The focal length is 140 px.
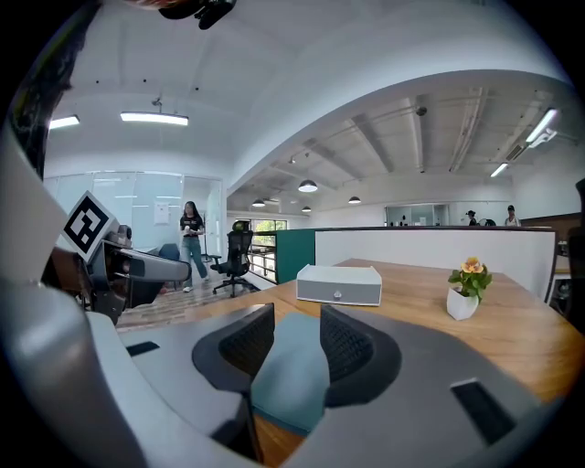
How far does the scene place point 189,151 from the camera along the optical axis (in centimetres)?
247.3

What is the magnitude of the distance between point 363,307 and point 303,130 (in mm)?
1795

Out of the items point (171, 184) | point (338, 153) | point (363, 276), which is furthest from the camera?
point (338, 153)

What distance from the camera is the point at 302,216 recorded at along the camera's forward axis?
19.531ft

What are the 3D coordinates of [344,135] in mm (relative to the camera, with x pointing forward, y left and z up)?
(3065, -1258, 2695)

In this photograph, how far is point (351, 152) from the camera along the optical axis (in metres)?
3.756

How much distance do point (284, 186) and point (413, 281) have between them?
5.742 metres

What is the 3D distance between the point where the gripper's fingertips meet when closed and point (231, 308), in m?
0.328

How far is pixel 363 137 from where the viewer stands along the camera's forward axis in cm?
303.0

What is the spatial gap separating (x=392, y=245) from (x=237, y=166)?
331.7 cm

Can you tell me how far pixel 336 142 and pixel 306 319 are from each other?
14.155ft

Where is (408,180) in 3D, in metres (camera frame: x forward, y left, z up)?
(4.053, -4.092, 2.102)

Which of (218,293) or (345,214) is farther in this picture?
(345,214)

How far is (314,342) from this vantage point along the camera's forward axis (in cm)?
21.8

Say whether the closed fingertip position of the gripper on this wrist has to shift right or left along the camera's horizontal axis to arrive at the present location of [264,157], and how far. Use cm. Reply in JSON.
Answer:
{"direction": "left", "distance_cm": 49.4}

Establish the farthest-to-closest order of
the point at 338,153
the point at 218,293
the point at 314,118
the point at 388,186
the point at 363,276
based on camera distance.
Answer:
the point at 388,186 > the point at 338,153 > the point at 218,293 > the point at 314,118 > the point at 363,276

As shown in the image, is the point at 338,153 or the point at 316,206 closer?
the point at 338,153

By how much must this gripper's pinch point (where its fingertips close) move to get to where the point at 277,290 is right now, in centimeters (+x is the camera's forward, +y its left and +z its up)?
(37.6, 6.2, -13.8)

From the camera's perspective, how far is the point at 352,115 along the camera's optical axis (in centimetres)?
108.9

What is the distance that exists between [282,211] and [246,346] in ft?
18.783

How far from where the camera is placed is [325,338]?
95mm

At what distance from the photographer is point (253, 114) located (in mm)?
2258

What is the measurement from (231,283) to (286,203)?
429.3 cm

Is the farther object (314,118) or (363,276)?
(314,118)

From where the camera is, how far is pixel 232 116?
220.4 centimetres

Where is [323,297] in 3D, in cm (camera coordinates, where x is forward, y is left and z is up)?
(38.2, -7.8, -17.5)

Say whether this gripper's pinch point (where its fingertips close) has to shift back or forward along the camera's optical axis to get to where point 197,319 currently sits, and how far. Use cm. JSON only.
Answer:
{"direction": "forward", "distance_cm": 16.7}
